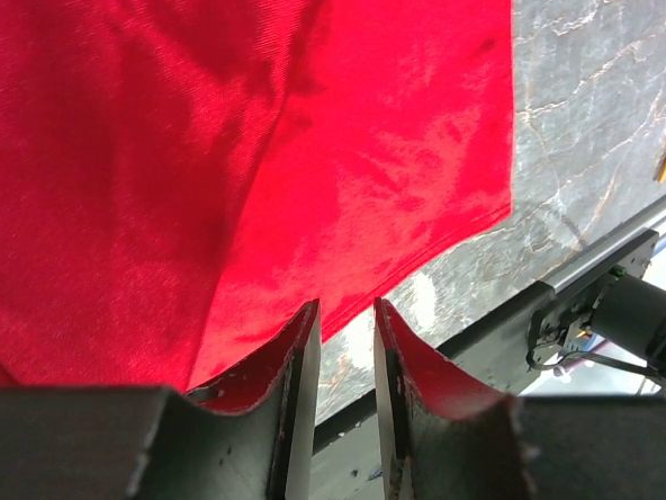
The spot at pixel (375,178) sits nineteen centimetres from the camera.
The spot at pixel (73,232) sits thirteen centimetres from the camera.
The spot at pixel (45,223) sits twelve centimetres from the camera.
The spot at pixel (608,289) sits thirty-eight centimetres from the camera.
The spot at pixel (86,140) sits twelve centimetres from the camera.
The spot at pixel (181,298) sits sixteen centimetres from the camera.
